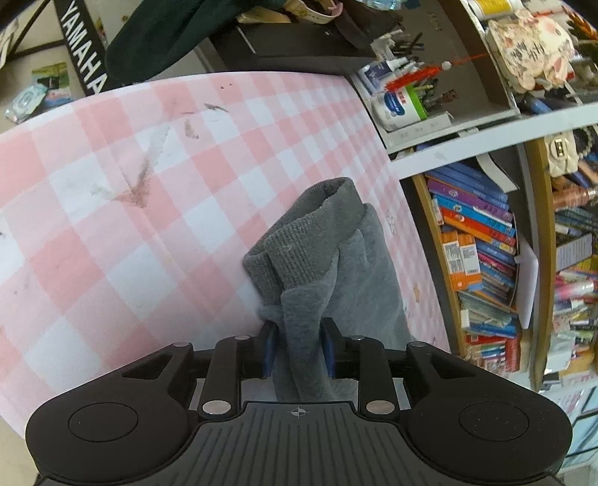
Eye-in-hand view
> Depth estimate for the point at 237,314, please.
Approximately 14.7 cm
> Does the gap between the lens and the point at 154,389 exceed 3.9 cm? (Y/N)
Y
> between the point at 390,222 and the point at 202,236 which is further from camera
The point at 390,222
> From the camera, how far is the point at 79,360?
Approximately 7.5 cm
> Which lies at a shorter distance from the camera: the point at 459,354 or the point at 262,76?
The point at 262,76
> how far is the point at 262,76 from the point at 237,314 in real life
Approximately 20.6 cm
